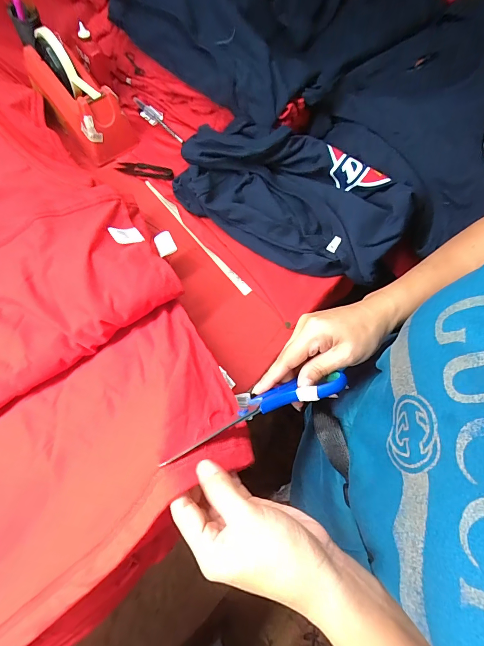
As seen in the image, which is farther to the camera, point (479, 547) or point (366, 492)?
point (366, 492)

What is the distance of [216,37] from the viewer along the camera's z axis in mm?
474

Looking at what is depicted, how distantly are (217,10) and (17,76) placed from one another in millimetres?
372

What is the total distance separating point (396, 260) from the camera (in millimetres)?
578

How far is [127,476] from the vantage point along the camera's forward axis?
0.272 metres

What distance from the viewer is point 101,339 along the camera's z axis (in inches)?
13.99

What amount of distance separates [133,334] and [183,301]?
0.332 ft

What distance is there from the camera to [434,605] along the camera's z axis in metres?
0.170

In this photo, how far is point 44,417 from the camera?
33.7cm

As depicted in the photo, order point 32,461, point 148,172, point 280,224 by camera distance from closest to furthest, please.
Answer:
point 32,461 → point 280,224 → point 148,172

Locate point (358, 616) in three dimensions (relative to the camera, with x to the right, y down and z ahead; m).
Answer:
(0.071, 0.178, 0.203)

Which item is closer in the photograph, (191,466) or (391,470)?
(391,470)

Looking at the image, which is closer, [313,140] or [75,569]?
[75,569]

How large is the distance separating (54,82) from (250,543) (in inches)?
24.21

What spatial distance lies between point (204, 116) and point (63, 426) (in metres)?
0.481

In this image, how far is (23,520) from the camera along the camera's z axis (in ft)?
1.005

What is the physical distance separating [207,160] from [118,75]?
0.270 metres

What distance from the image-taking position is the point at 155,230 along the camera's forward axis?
49.3 cm

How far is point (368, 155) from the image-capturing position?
489 mm

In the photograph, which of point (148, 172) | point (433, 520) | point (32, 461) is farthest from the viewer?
point (148, 172)

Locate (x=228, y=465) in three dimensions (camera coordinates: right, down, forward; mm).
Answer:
(-11, 117, 275)

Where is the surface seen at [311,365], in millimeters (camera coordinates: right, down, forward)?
(64, 39, 310)

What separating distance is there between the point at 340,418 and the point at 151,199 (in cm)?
40.6
